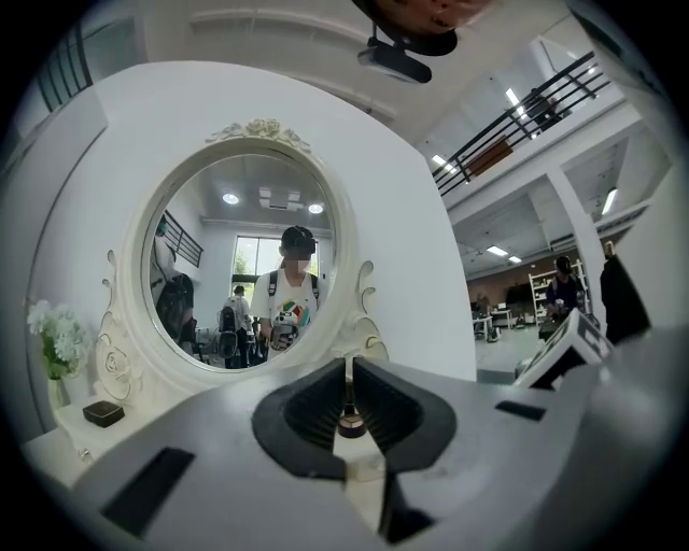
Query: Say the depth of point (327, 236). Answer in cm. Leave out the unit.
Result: 39.4
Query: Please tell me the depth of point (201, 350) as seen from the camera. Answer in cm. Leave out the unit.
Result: 23.6
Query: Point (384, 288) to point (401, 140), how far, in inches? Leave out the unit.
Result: 38.8
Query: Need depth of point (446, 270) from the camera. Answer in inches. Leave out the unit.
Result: 23.9
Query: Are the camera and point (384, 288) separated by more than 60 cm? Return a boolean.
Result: False
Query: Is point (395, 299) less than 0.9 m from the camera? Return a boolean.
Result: True
